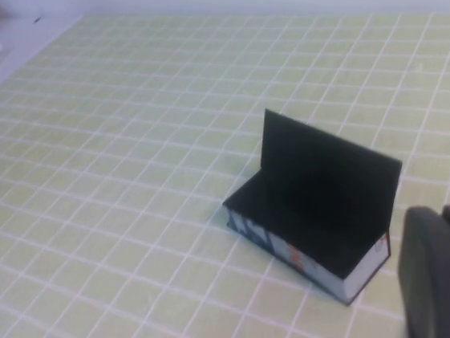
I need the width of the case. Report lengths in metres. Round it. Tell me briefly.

Somewhere near 0.16 meters.

